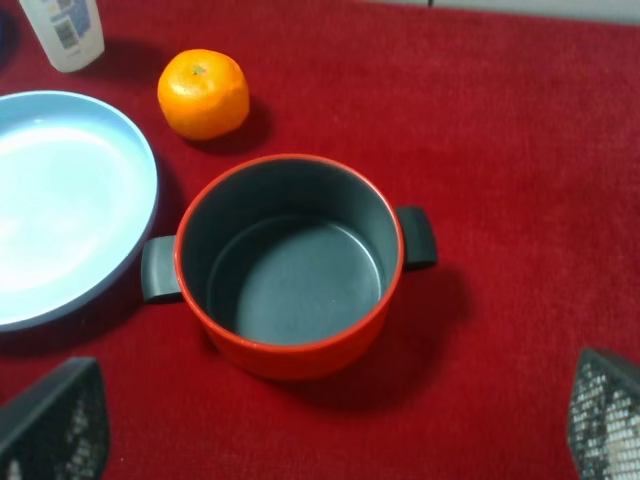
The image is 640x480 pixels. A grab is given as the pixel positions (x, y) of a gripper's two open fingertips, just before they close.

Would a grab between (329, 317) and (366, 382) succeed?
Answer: Yes

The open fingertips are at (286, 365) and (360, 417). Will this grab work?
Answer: No

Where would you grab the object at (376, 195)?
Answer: [[199, 361], [244, 324]]

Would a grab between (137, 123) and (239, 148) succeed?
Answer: No

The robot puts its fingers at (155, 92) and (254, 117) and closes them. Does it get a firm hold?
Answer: Yes

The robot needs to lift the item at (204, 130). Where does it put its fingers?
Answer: [[151, 113], [259, 91]]

